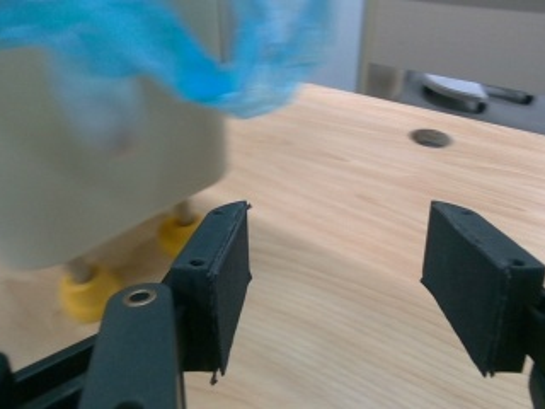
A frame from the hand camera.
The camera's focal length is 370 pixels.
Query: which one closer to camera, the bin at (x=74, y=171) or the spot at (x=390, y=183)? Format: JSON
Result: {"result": "bin at (x=74, y=171)"}
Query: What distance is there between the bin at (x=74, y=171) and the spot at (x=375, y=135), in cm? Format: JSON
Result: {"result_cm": 34.4}
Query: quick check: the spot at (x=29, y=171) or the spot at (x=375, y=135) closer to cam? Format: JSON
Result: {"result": "spot at (x=29, y=171)"}
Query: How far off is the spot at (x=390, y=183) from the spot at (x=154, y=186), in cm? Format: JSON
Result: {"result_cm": 23.5}
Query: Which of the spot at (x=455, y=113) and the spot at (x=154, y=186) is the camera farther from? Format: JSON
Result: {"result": "spot at (x=455, y=113)"}
